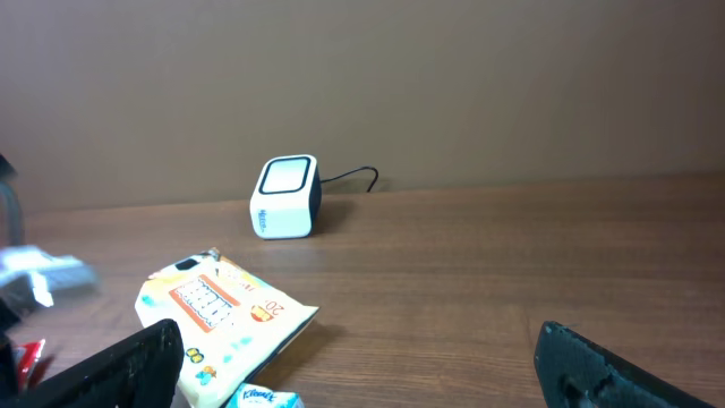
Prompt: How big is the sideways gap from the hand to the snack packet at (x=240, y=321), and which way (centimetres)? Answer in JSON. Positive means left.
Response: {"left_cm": 11.1}

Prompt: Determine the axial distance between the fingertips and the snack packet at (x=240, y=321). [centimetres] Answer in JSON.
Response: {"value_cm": 19.1}

